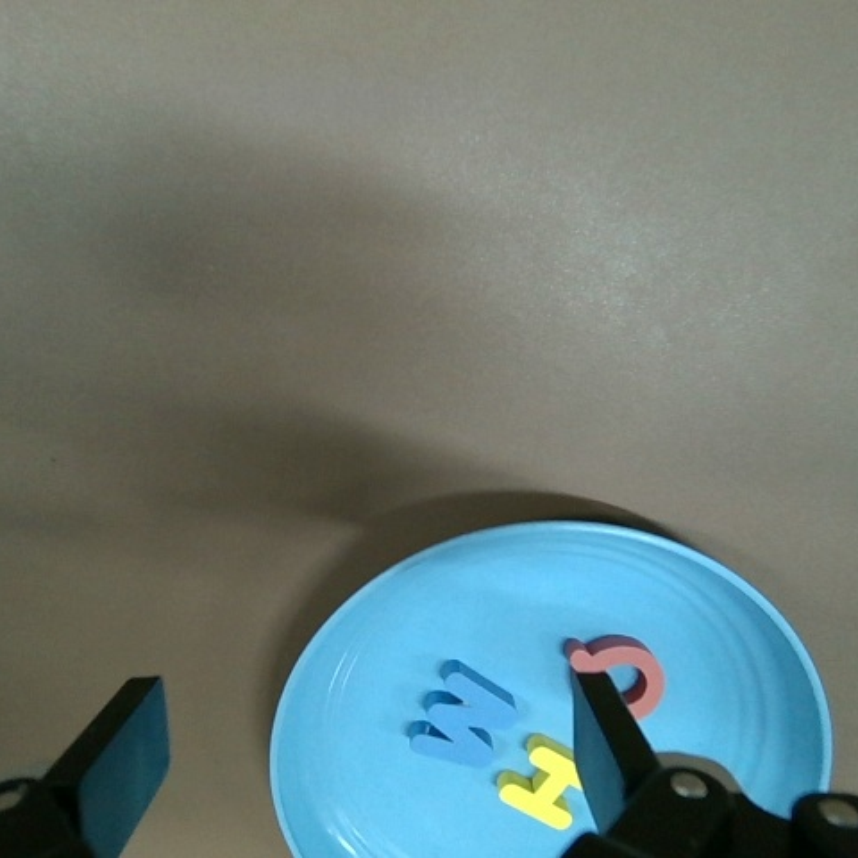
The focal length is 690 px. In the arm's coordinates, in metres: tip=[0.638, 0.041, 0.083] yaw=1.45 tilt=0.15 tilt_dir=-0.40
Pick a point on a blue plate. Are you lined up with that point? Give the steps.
Blue plate: at (735, 619)
Where the gripper would land: (389, 565)
Error right in the image ≈ 0.120 m
Error up in the image ≈ -0.026 m
Image right, in the arm's axes = (cos(yaw), sin(yaw)) = (cos(1.45), sin(1.45)) = (0.121, 0.993)
Image up, in the arm's axes = (-sin(yaw), cos(yaw)) = (-0.993, 0.121)
Move = error right × image right + error up × image up = 0.120 × (0.121, 0.993) + (-0.026) × (-0.993, 0.121) = (0.040, 0.116) m
Target = tip + move = (0.638, 0.041) + (0.040, 0.116) = (0.678, 0.157) m
Length of the move = √(0.040² + 0.116²) = 0.123 m
Lined up (within 0.02 m)? 0.123 ≥ 0.02, so no
